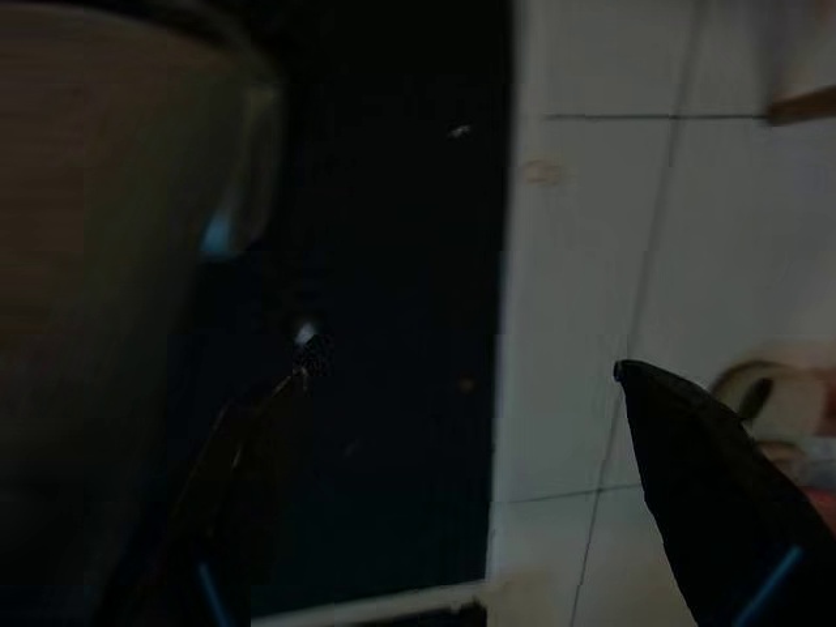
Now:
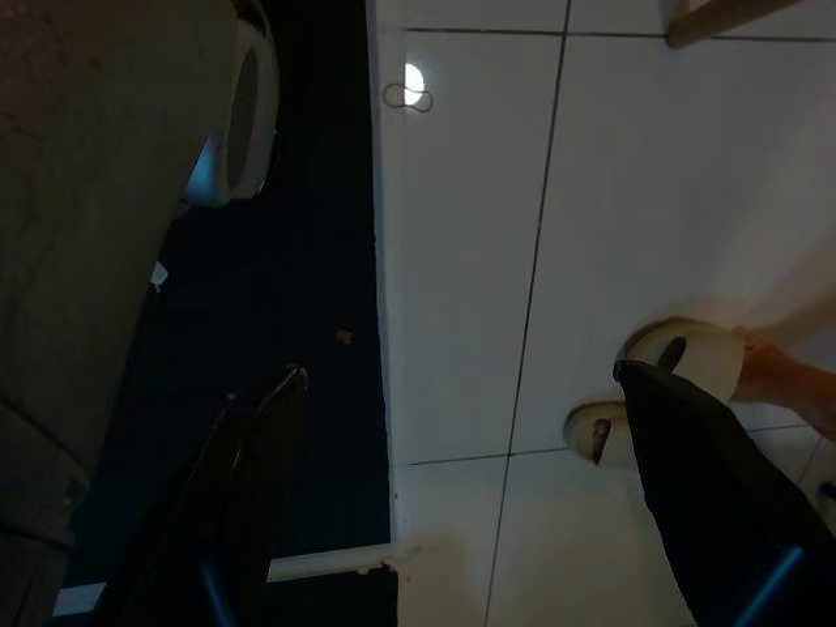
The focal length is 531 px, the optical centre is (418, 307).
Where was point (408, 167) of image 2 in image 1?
[537, 233]
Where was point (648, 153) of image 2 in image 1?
[744, 216]
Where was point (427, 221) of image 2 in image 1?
[549, 279]
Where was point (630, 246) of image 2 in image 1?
[722, 296]
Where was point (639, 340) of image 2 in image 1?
[726, 380]
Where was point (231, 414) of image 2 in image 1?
on the gripper
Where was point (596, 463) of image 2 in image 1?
hidden
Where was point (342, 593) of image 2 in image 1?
out of view
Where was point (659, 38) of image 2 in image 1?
[757, 119]
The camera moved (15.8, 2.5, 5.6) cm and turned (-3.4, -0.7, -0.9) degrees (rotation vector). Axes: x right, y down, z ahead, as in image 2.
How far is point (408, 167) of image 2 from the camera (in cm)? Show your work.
Same point in image 1: (537, 233)
Lens distortion: small
Corrected for the turn = (537, 233) rotated by (3.4, 0.7, 0.9) degrees = (546, 202)
Parallax in x = 546 - 408 = 138 px
Pixels from centre = 546 - 418 = 128 px
Depth = (focal length * move right - pixels from centre * move ahead) / parallax = (531 * 15.8 - 128 * 5.6) / 138 = (8389.8 - 716.8) / 138 = 7673 / 138 = 55.6 cm
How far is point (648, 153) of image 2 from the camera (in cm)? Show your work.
Same point in image 1: (744, 216)
Lens distortion: small
Corrected for the turn = (744, 216) rotated by (3.4, 0.7, 0.9) degrees = (759, 188)
Parallax in x = 759 - 648 = 111 px
Pixels from centre = 759 - 418 = 341 px
Depth = (focal length * move right - pixels from centre * move ahead) / parallax = (531 * 15.8 - 341 * 5.6) / 111 = (8389.8 - 1909.6) / 111 = 6480.2 / 111 = 58.4 cm
